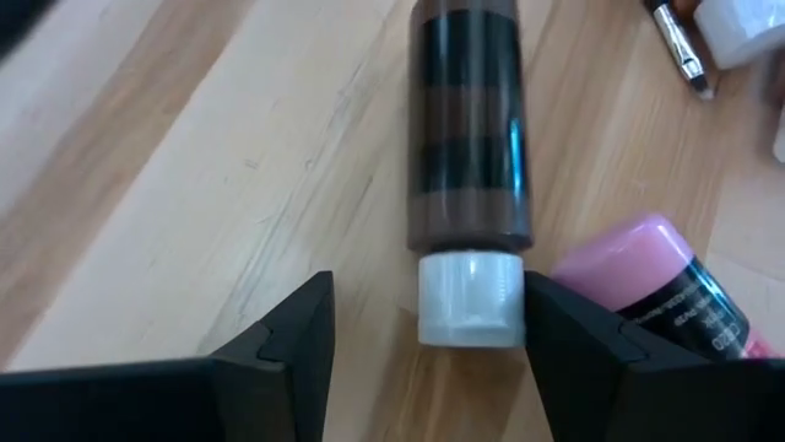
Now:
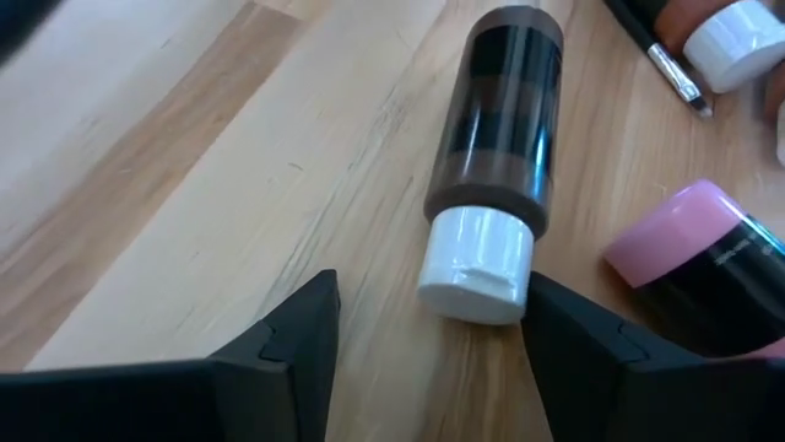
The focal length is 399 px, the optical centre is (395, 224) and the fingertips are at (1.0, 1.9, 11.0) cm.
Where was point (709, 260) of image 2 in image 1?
[656, 305]
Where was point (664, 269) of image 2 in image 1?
[617, 306]
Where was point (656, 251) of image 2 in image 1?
[607, 287]
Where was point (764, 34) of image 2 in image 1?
[782, 11]
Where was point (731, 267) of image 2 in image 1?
[673, 316]
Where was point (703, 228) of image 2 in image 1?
[649, 273]
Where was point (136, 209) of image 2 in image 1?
[89, 214]
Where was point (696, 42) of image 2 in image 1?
[708, 7]
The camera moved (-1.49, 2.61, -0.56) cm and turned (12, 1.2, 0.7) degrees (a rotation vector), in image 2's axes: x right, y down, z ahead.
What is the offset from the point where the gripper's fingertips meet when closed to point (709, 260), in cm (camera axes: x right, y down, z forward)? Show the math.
In image 1: (656, 305)
Lens distortion: small
Corrected for the turn = (656, 305) rotated by (-12, -1.2, -0.7) degrees = (663, 392)
Parallax in y = 392 - 260 = 132 px
Pixels from centre = 392 - 224 = 168 px
Depth = (focal length * move down - pixels from centre * move ahead) / parallax = (399 * 2.61 - 168 * (-0.56)) / 132 = (1041.39 - (-94.08)) / 132 = 1135.47 / 132 = 8.6 cm
Right of the camera ≈ 6.9 cm
Down from the camera ≈ 0.8 cm
Offset = (right, down, depth) - fingertips = (6.9, 0.8, 8.6) - (1.0, 1.9, 11.0) = (5.9, -1.1, -2.4) cm
Would closing now pinch that exact spot? no
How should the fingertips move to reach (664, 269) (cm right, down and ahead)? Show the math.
In image 1: (617, 306)
Lens distortion: small
Corrected for the turn = (617, 306) rotated by (-12, -1.2, -0.7) degrees = (622, 394)
Parallax in y = 394 - 269 = 125 px
Pixels from centre = 394 - 224 = 170 px
Depth = (focal length * move down - pixels from centre * move ahead) / parallax = (399 * 2.61 - 170 * (-0.56)) / 125 = (1041.39 - (-95.2)) / 125 = 1136.59 / 125 = 9.1 cm
Right of the camera = (x - centre x) * depth / focal length = (664 - 395) * 9.1 / 399 = 6.1 cm
Down from the camera = (y - centre y) * depth / focal length = (269 - 224) * 9.1 / 399 = 1.0 cm
Offset = (right, down, depth) - fingertips = (6.1, 1.0, 9.1) - (1.0, 1.9, 11.0) = (5.1, -0.9, -1.9) cm
Would closing now pinch that exact spot? no
